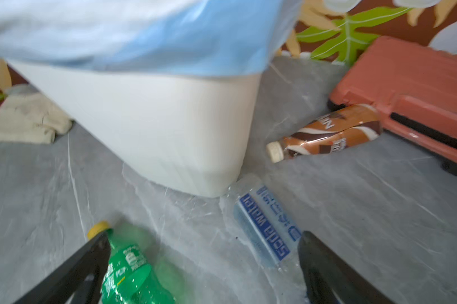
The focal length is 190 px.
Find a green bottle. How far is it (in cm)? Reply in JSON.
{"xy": [130, 265], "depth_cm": 22.8}
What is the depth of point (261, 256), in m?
0.26
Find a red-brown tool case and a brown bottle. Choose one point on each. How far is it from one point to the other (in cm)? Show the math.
Red-brown tool case: pixel (405, 89), depth ≈ 30.2 cm
Brown bottle: pixel (332, 133), depth ≈ 28.5 cm
Gap across the image ≈ 14.5 cm
Depth gap = 30.2 − 28.5 = 1.7 cm
Straight-line distance = √(gap across the image² + depth gap²) = √(14.5² + 1.7²) = 14.6 cm
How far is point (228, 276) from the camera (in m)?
0.25
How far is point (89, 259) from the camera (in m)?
0.08
